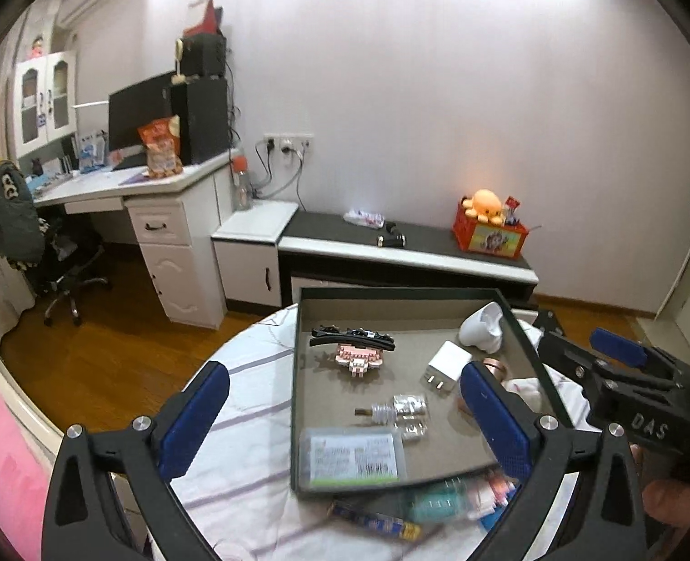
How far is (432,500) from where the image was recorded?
0.158 metres

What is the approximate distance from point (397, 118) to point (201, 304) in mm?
1214

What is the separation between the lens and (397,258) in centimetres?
109.0

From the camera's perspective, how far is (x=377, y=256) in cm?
109.1

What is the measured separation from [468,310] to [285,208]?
1.122 meters

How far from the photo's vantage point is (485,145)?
43.35 inches

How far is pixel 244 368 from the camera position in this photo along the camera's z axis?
295 millimetres

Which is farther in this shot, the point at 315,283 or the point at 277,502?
the point at 315,283

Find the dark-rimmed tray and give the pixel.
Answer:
(296, 392)

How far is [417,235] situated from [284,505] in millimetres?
1225

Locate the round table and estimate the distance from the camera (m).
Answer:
[239,442], 0.223 m

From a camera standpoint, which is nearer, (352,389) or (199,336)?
(352,389)

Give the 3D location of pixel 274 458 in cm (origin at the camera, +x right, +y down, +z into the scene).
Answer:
(-6.5, 16.5, 21.6)

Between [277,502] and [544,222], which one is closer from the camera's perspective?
[277,502]

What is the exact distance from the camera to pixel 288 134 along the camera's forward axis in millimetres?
1174

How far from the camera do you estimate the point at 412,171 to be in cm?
123.2

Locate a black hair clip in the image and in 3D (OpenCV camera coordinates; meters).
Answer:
(351,337), at (0.007, 0.062, 0.302)

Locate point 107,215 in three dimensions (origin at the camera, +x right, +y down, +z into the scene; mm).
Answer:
(-1796, -494, 1505)

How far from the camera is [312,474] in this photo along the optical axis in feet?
0.606

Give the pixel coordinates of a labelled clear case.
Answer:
(351, 456)

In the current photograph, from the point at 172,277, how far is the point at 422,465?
1.181 metres

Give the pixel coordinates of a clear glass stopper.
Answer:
[396,413]
